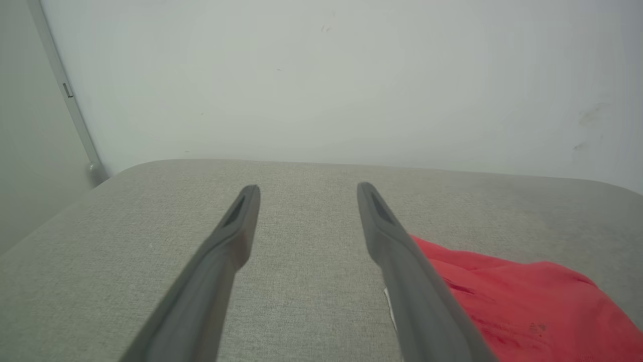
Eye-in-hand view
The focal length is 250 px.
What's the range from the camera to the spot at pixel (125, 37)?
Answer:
It's 22.2 inches away.
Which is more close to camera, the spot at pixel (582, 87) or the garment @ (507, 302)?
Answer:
The garment @ (507, 302) is closest.
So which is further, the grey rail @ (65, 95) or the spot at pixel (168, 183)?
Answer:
The farther one is the grey rail @ (65, 95).
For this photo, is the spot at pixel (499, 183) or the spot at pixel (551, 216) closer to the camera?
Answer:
Going with the spot at pixel (551, 216).
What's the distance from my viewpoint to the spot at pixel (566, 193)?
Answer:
About 17.0 inches from the camera.
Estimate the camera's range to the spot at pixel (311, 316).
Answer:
I'd say 8.7 inches.
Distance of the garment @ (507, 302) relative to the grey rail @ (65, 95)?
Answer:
That's roughly 37.8 inches.
